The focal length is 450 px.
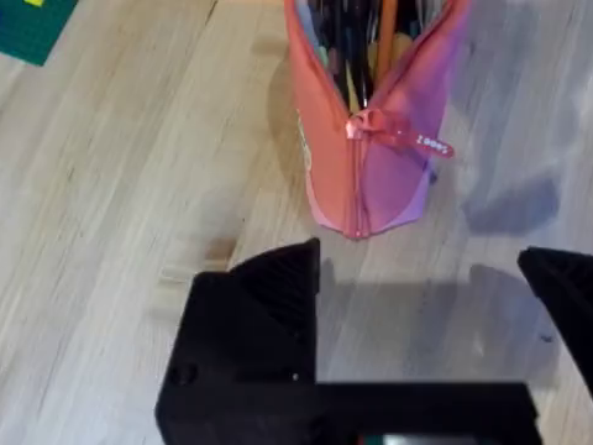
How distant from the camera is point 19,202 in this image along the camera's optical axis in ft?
1.19

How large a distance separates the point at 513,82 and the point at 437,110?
3.67 inches

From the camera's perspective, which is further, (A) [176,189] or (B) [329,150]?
(A) [176,189]

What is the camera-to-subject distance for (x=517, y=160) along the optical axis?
31.5cm

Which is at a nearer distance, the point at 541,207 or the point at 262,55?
the point at 541,207

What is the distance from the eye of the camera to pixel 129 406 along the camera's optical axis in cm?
31.5

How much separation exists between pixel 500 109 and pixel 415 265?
0.435ft

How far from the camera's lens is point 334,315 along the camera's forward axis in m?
0.31

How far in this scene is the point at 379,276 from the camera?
31.0 centimetres

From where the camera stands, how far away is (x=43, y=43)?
0.39 metres

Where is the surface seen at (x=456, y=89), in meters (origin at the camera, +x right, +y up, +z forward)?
(0.120, 0.100, 0.333)

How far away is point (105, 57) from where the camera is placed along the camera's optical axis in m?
0.38

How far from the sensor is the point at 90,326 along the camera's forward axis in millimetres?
332

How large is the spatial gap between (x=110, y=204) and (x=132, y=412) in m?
0.15

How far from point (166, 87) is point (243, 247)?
0.486ft

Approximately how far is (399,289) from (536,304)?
9.0 cm

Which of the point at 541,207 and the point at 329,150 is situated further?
the point at 541,207

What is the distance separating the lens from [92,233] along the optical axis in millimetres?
348

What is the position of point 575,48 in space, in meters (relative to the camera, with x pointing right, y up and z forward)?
(0.209, 0.130, 0.328)

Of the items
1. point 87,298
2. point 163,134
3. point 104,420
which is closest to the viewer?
point 104,420

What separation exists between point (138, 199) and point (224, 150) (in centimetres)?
7.5

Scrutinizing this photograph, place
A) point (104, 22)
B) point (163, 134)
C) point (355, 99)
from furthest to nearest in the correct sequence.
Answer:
point (104, 22) → point (163, 134) → point (355, 99)

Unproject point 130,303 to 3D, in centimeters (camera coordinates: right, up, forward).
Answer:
(-11.9, -5.9, 33.1)
